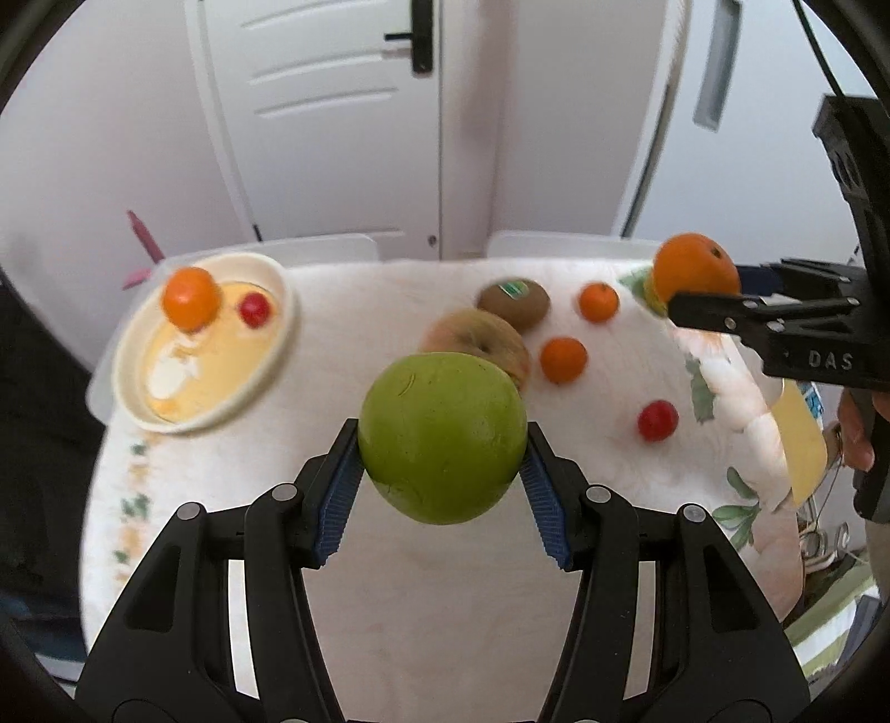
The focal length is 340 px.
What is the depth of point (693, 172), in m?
0.303
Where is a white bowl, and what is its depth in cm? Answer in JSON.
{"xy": [257, 270], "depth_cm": 29.9}
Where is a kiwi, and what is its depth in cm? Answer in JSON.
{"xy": [520, 302], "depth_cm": 26.3}
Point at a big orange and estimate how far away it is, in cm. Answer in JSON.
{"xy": [193, 297], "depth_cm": 25.1}
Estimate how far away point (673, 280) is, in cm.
15.5
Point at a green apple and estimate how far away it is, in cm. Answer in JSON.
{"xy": [443, 427], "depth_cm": 8.7}
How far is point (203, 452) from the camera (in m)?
0.209
